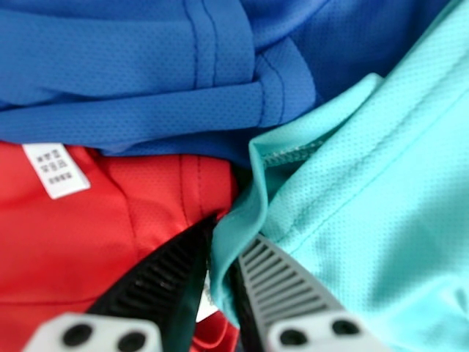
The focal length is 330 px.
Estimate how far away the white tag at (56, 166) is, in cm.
9.3
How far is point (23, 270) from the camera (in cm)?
11.2
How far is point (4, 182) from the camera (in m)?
0.102
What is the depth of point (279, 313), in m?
0.081
